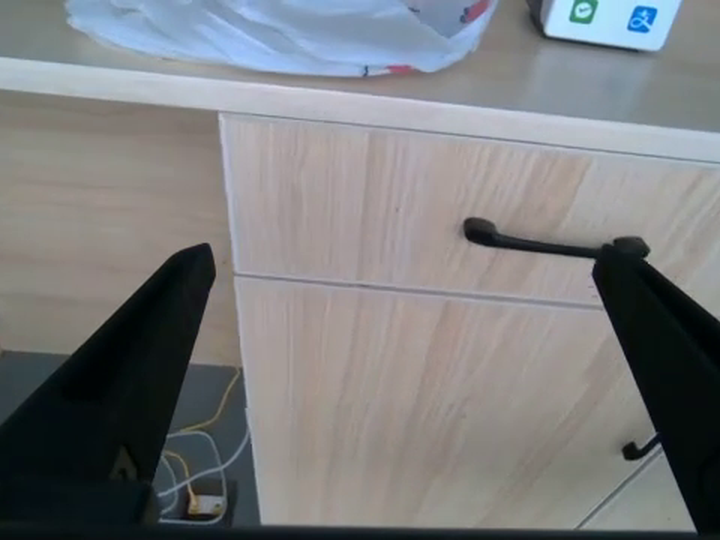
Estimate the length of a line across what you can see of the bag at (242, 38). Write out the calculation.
Actual size ≈ 23.2 cm
Opposite edges: (93, 38), (479, 38)
Size in the image = 479 - 93 = 386 px
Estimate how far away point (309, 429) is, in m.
0.514
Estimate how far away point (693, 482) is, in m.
0.089
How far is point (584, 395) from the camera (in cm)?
45.2
